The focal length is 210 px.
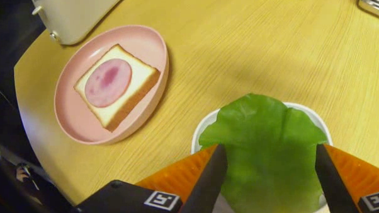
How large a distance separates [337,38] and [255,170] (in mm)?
247

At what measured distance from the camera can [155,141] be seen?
0.794 feet

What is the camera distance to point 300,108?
7.65 inches

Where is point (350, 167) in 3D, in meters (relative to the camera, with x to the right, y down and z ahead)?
(0.088, 0.048, 0.091)

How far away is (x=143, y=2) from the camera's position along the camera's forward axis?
0.405 meters

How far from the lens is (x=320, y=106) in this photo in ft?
0.643

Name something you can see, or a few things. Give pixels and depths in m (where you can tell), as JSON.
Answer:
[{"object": "small white tray", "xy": [209, 124]}, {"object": "worktop", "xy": [309, 46], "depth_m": 0.236}, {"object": "pink plate", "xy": [149, 41], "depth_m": 0.298}]

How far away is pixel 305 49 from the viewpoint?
0.774ft

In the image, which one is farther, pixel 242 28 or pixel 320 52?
pixel 242 28

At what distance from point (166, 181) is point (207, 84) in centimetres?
17.0

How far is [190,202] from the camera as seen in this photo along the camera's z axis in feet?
0.303

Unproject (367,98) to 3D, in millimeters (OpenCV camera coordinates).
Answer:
(202, -1, 175)

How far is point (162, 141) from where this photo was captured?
23.9cm

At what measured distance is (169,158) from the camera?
0.228m

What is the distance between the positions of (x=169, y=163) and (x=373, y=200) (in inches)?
7.75

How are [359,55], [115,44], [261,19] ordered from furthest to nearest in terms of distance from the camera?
1. [115,44]
2. [261,19]
3. [359,55]

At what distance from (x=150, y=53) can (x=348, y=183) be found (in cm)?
28.8

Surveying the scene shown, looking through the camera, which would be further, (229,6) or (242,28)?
(229,6)
